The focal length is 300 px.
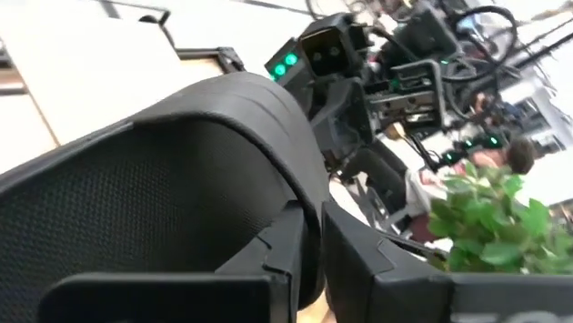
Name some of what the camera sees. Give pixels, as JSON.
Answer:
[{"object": "ribbed strap", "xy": [268, 126]}]

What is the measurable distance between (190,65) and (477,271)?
2.198 feet

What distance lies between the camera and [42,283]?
0.107 meters

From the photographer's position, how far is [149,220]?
0.446 feet

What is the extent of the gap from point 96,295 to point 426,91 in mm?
291

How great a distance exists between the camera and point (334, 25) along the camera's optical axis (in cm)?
25.6

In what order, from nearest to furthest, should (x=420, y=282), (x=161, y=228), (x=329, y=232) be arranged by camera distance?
(x=420, y=282), (x=329, y=232), (x=161, y=228)

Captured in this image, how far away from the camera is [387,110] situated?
11.20 inches

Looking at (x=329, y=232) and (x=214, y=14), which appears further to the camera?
(x=214, y=14)

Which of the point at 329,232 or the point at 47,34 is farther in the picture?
the point at 47,34

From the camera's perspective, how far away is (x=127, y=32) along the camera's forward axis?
397 mm

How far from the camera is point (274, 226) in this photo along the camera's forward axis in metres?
0.081

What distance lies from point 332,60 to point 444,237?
34.2cm

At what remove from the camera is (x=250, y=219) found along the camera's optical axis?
158 millimetres

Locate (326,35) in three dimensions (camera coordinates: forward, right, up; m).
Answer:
(0.260, 0.036, 0.112)

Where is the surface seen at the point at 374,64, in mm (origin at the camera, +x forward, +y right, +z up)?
(284, 85, 94)

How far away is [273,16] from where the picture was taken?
3.421 meters

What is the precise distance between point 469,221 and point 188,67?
61.8 cm
